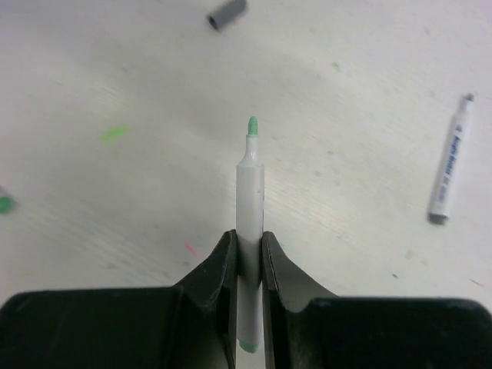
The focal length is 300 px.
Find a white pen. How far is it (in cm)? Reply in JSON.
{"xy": [450, 169], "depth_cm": 24.5}
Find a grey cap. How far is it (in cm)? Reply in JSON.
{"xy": [227, 12], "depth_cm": 22.4}
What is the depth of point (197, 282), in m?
0.093
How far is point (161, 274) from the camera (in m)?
0.209
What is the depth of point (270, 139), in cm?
22.8
